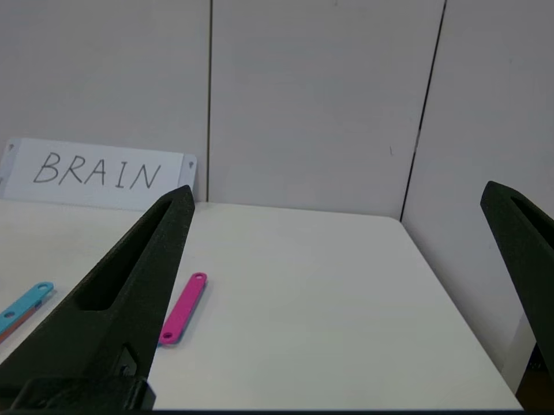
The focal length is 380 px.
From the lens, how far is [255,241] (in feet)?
2.025

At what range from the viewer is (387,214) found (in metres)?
0.756

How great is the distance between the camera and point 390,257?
0.594 m

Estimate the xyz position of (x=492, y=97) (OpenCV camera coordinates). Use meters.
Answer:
(0.281, -0.143, 0.467)

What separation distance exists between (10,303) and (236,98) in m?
0.451

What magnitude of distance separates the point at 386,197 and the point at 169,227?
683 mm

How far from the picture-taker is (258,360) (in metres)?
0.370

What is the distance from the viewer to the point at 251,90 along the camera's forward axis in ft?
2.234

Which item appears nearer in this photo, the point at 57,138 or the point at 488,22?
the point at 488,22

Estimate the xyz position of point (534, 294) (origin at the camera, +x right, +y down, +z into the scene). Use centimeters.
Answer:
(6.6, 2.2, 9.0)

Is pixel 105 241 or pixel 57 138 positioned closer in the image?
pixel 105 241

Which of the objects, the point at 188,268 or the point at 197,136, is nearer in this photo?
the point at 188,268

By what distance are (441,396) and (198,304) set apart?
11.02 inches

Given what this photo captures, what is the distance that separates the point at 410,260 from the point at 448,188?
13.0 cm

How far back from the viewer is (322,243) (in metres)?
0.624

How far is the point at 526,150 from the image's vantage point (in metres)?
0.397

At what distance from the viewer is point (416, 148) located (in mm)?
704

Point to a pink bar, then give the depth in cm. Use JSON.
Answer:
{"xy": [183, 308], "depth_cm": 42.2}
